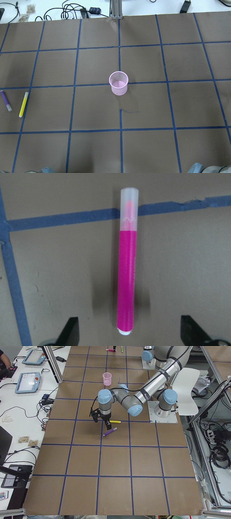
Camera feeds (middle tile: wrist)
pre-approach gripper alignment for the pink pen at (127,281)	left 2 mm, up 38 mm
